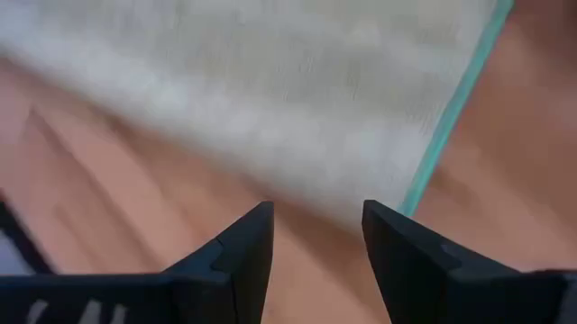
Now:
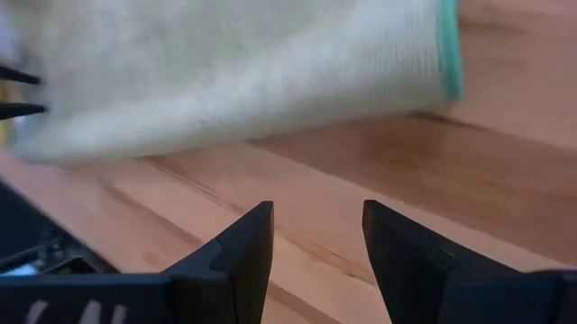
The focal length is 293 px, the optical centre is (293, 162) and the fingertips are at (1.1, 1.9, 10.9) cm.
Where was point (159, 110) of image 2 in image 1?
[143, 81]
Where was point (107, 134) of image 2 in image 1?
[80, 66]
